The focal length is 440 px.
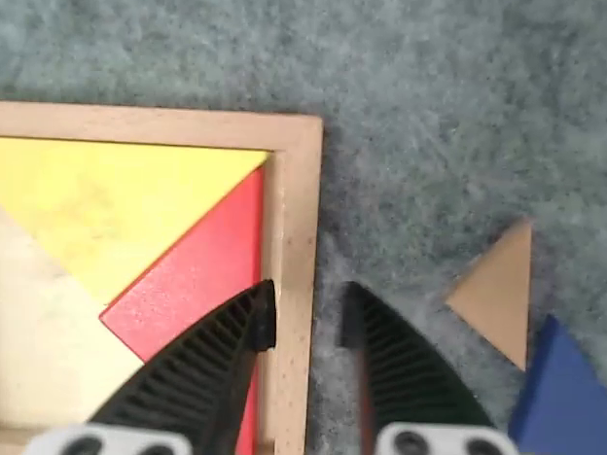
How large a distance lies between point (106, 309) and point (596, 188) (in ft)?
0.499

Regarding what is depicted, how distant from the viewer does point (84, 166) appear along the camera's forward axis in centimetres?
12.6

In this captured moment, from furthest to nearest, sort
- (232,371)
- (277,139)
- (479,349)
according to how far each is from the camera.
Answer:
(479,349)
(277,139)
(232,371)

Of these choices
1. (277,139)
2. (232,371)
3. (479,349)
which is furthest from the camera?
(479,349)

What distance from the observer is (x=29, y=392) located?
152 millimetres

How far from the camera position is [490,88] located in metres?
0.126

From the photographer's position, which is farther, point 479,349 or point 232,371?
point 479,349

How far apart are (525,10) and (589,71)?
0.083 feet

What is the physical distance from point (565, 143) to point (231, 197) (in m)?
0.099

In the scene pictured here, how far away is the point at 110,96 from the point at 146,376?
8.6 cm

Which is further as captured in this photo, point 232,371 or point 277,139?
point 277,139

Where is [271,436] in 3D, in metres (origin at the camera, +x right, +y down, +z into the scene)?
(-0.010, 0.069, 0.146)

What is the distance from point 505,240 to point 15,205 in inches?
5.73

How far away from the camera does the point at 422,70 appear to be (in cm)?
12.6

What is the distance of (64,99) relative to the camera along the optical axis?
133mm

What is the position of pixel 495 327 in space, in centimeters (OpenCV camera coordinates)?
(5.8, 3.0, 13.3)

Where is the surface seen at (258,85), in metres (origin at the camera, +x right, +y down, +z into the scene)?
(-0.013, -0.042, 0.129)

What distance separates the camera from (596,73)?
0.407 ft

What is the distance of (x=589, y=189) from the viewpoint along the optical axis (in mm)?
130

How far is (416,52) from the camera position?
0.125 metres

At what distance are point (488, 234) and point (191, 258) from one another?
91 millimetres

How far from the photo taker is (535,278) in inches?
5.38
